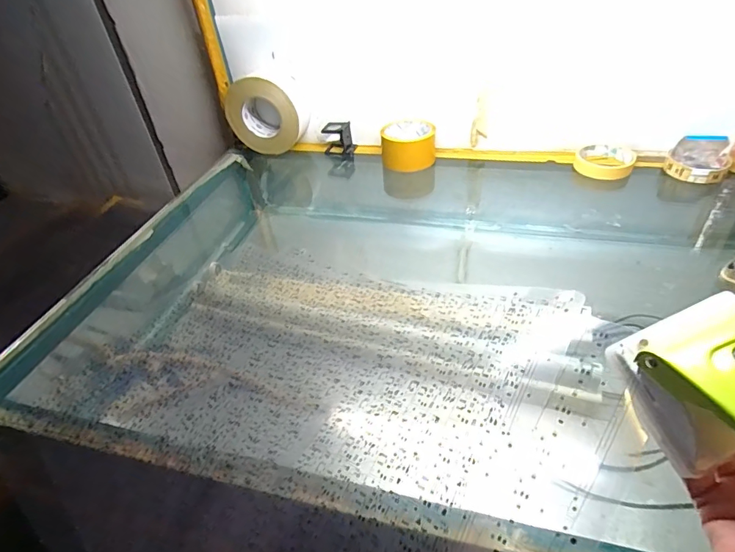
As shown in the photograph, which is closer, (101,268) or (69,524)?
(69,524)

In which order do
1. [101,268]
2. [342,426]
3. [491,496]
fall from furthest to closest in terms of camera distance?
[101,268] > [342,426] > [491,496]

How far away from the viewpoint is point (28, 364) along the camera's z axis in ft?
1.691

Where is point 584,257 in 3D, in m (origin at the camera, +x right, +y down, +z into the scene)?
(0.405, -0.035, 0.810)

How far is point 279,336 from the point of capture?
0.464 m

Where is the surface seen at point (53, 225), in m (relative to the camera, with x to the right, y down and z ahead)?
(-0.839, -0.136, 1.157)

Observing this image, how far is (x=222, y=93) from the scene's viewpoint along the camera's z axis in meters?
0.806

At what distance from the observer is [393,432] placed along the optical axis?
0.297 m

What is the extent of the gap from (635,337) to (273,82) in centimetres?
70.8

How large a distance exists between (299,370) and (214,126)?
0.828 m

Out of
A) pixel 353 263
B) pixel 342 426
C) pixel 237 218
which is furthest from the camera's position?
pixel 353 263

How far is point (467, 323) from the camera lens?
33.7 cm

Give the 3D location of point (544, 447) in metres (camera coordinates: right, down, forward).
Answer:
(0.103, 0.100, 0.251)

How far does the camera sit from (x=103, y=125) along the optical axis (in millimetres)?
1125

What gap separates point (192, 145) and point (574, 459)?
1059mm

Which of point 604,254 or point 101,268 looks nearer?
point 101,268

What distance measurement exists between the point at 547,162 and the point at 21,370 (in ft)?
2.698

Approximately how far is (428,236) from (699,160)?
0.489 metres

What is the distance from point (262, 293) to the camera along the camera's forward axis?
526 mm

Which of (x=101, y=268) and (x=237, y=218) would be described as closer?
(x=101, y=268)

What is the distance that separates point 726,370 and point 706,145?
0.614 metres

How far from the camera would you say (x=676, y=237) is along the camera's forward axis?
0.809 meters

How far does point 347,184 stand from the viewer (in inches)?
36.07
